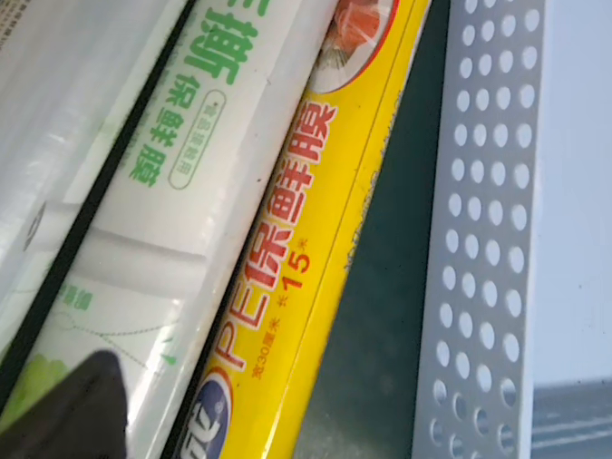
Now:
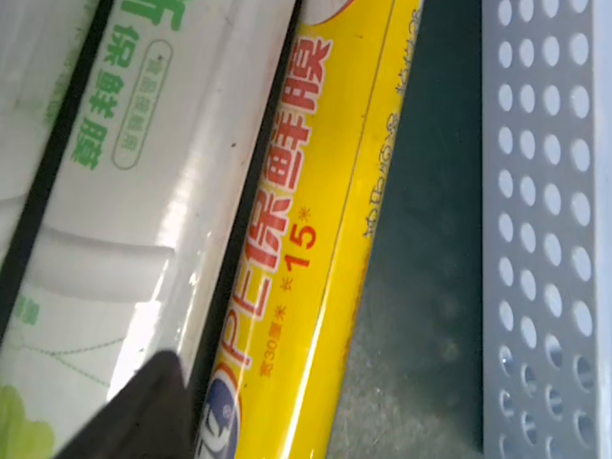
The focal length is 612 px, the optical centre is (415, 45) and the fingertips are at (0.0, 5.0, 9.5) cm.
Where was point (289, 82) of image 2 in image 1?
[297, 136]
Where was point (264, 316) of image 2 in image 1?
[260, 326]
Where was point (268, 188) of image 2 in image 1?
[272, 221]
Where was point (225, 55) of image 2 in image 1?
[262, 107]
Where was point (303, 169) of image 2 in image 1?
[304, 207]
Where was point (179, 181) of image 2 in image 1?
[217, 203]
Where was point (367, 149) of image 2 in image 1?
[355, 196]
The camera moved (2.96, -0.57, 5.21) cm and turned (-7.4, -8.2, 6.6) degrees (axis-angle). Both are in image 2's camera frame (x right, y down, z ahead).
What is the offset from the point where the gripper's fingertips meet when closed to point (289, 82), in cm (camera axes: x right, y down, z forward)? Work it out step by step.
In image 1: (297, 136)
Lens distortion: small
Without the rotation = (297, 136) rotated by (7.4, 8.2, -6.6) degrees = (393, 63)
Disparity in x = 393 - 289 = 104 px
Pixels from centre = 393 - 415 = -22 px
Depth = (focal length · move right - pixels from centre · move ahead) / disparity = (612 · 2.96 - (-22) · 5.21) / 104 = (1811.52 - (-114.62)) / 104 = 1926.14 / 104 = 18.5 cm
Right of the camera = (x - centre x) · depth / focal length = (289 - 415) · 18.5 / 612 = -3.8 cm
Down from the camera = (y - centre y) · depth / focal length = (82 - 45) · 18.5 / 612 = 1.1 cm
Offset = (right, down, depth) - fingertips = (-3.8, 1.1, 18.5) - (0.0, 5.0, 9.5) = (-3.8, -3.9, 9.0) cm
Between the fingers? no
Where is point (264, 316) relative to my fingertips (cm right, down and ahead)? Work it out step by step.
In image 1: (260, 326)
Lens distortion: small
Without the rotation = (260, 326) rotated by (7.4, 8.2, -6.6) degrees = (382, 240)
Disparity in x = 382 - 264 = 118 px
Pixels from centre = 382 - 415 = -33 px
Depth = (focal length · move right - pixels from centre · move ahead) / disparity = (612 · 2.96 - (-33) · 5.21) / 118 = (1811.52 - (-171.93)) / 118 = 1983.45 / 118 = 16.8 cm
Right of the camera ≈ -4.2 cm
Down from the camera ≈ 7.0 cm
Offset = (right, down, depth) - fingertips = (-4.2, 7.0, 16.8) - (0.0, 5.0, 9.5) = (-4.2, 2.0, 7.3) cm
Between the fingers? no
